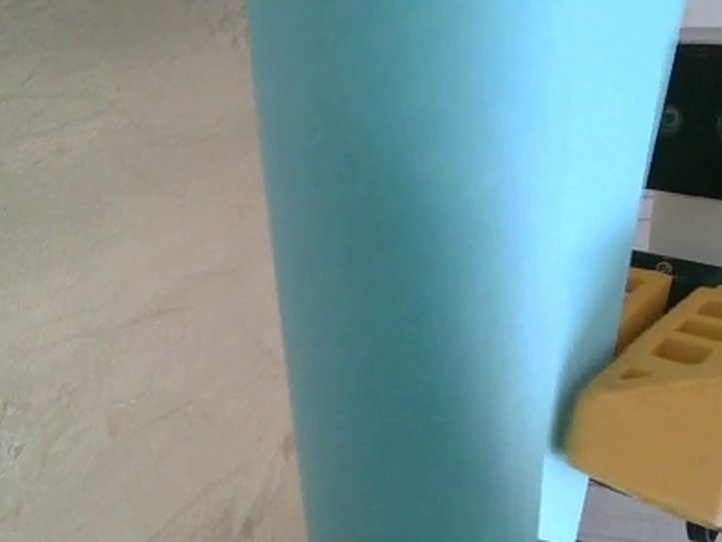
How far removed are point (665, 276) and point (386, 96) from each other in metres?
0.16

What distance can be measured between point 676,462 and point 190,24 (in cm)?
27.4

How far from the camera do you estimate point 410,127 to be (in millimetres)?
43

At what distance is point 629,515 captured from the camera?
29.16 inches

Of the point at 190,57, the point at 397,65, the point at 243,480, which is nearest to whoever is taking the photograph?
the point at 397,65

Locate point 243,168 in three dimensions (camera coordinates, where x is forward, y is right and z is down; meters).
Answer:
(0.363, -0.057, -0.050)

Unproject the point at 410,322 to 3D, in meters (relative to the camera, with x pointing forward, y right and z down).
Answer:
(0.046, 0.003, 0.003)

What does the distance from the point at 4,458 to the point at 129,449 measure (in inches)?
2.30

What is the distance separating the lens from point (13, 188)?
0.792 ft

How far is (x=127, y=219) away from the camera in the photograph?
28.9 cm

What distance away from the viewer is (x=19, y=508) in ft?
0.80

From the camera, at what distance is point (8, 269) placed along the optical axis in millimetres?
240

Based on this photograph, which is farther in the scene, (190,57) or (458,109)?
(190,57)

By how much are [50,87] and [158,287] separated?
0.09 m

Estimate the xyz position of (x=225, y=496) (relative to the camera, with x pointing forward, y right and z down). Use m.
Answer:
(0.352, -0.066, 0.111)

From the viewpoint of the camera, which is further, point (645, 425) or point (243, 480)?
point (243, 480)

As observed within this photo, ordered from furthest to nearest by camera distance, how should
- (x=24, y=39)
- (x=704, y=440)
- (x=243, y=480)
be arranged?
1. (x=243, y=480)
2. (x=24, y=39)
3. (x=704, y=440)

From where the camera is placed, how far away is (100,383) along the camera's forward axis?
0.28m

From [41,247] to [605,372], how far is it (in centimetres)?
19.5

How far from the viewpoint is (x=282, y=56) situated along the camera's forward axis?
0.149 ft

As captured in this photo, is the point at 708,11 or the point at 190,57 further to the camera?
the point at 708,11

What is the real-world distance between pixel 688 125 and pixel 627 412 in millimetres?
91

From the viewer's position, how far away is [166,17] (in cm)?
30.9
